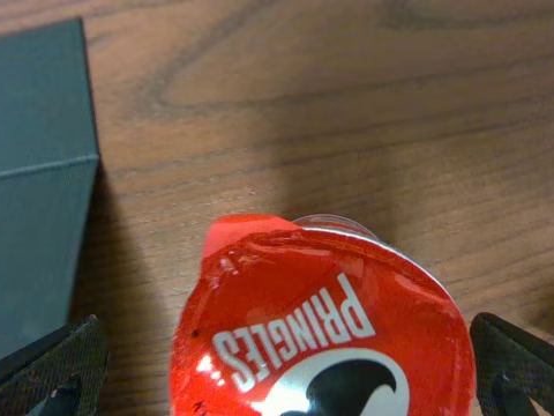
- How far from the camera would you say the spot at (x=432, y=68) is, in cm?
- 17.5 centimetres
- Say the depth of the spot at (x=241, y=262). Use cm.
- 8.2 centimetres
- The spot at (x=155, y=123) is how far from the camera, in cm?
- 19.4 centimetres
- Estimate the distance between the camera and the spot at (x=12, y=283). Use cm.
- 17.4 centimetres
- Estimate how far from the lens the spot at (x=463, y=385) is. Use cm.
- 7.9 centimetres
